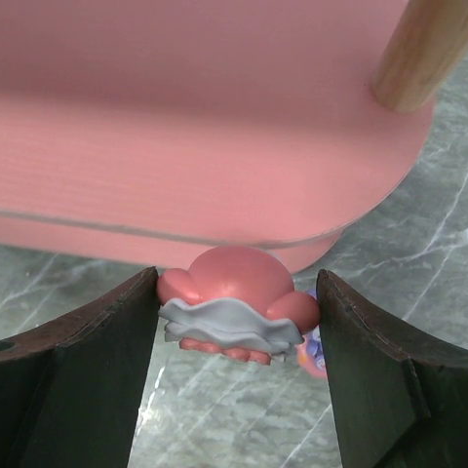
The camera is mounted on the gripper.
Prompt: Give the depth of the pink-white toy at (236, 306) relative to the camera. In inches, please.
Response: 4.7

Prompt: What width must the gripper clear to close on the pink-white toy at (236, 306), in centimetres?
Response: 3.7

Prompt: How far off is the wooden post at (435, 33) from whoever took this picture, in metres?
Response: 0.141

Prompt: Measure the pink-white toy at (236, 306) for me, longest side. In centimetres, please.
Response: 5.8

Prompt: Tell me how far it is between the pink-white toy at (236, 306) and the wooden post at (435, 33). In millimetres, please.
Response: 124

